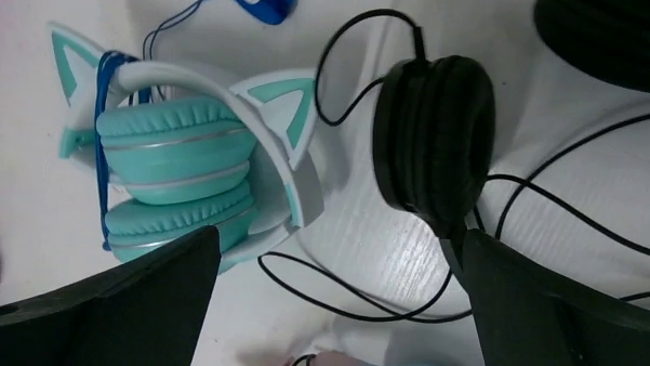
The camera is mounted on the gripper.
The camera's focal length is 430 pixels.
Measured along the approach axis, the fingertips are short of the headphones @ (217, 156) by 2.5 in.
The ear cup @ (176, 151) sits 4.0 in from the gripper's fingertips.
The lateral correction needed for the headphones @ (217, 156) is to the left.
